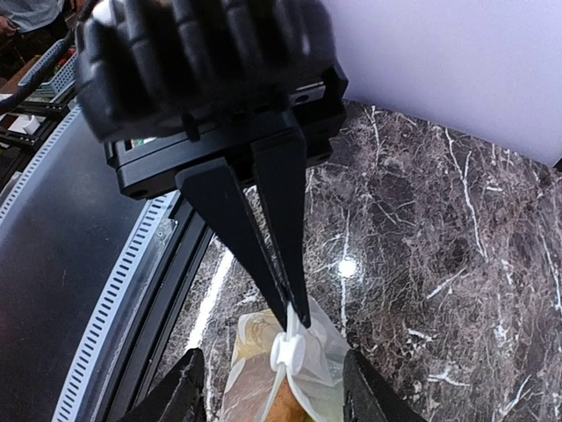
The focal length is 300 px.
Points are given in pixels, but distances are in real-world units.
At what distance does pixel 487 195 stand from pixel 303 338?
51.7 cm

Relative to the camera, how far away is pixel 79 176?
1.626ft

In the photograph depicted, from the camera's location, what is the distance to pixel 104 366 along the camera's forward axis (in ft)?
1.08

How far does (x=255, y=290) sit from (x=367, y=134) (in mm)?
343

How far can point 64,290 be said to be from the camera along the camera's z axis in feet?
1.26

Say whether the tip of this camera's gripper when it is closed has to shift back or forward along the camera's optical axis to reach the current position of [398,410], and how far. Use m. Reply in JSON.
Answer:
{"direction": "back", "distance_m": 0.037}

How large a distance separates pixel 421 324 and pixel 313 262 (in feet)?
0.57

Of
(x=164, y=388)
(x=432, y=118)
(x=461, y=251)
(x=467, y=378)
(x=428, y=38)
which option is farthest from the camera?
(x=432, y=118)

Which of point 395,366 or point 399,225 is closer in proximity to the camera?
point 395,366

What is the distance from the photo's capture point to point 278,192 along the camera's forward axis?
0.11 meters

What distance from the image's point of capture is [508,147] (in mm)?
515

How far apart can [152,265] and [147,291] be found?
0.04 metres

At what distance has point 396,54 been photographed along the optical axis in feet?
1.60

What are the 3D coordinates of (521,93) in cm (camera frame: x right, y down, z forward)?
(51.3, -24.3, 44.1)

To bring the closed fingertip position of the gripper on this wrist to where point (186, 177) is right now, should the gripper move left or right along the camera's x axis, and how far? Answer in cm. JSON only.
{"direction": "left", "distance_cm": 3.0}

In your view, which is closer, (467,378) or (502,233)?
(467,378)

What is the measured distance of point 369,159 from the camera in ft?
1.62

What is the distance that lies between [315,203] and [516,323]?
1.245 feet

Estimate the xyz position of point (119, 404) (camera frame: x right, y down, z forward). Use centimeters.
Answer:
(-20.2, 25.5, 30.6)

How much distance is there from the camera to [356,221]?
0.43m

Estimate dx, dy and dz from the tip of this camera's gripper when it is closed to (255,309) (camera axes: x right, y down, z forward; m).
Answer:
(-0.022, 0.073, 0.280)

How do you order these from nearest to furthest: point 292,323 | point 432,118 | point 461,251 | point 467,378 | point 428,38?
point 292,323 < point 467,378 < point 461,251 < point 428,38 < point 432,118

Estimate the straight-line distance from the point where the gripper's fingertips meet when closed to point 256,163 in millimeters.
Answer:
70

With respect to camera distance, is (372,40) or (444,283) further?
(372,40)

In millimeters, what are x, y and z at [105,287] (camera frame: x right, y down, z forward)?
(-247, 111, 388)

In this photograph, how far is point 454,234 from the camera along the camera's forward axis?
0.42 meters

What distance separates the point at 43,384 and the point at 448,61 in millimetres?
883
